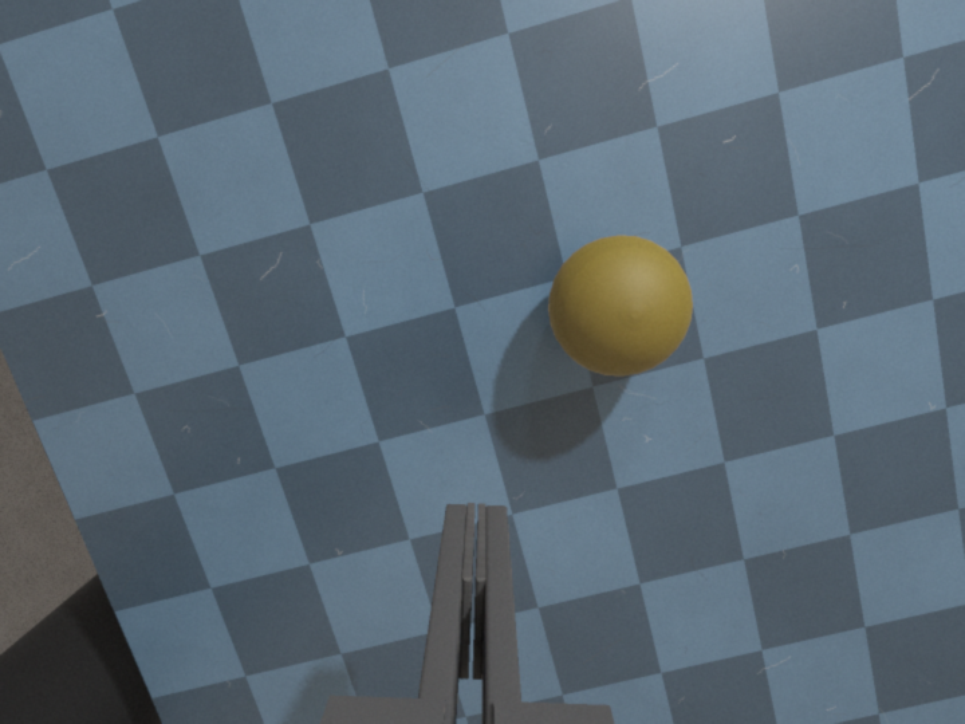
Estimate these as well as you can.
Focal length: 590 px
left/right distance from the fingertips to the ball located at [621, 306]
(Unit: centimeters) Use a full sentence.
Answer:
The arm's lateral step to align the jaws with the ball located at [621, 306] is 3.9cm to the right.
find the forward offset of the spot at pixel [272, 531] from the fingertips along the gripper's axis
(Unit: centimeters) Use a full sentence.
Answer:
The spot at pixel [272, 531] lies ahead of the gripper tips, along the gripper axis, by 7.8cm.
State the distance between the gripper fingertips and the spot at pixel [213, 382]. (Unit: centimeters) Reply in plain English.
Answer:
Straight-line range from the fingertips to the spot at pixel [213, 382]: 12.4cm.
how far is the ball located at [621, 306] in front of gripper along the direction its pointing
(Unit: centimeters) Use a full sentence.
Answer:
The ball located at [621, 306] lies ahead of the gripper tips, along the gripper axis, by 3.7cm.
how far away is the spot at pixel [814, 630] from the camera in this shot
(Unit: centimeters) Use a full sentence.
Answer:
From where the picture was taken, the spot at pixel [814, 630] is about 22.5cm away.
